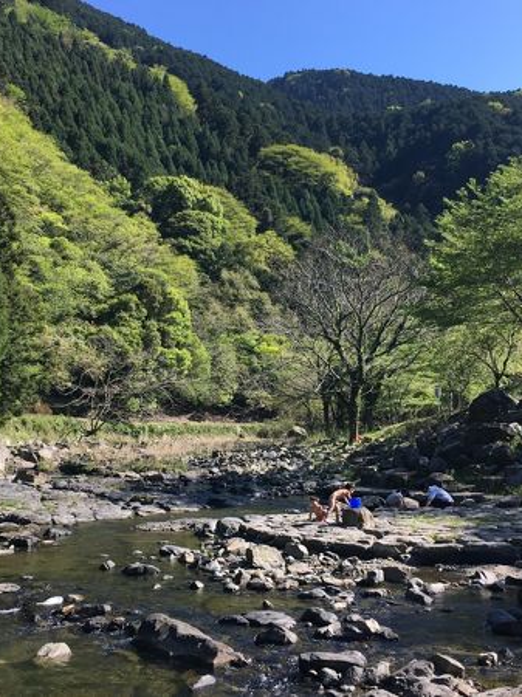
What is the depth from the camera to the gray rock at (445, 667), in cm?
751.6
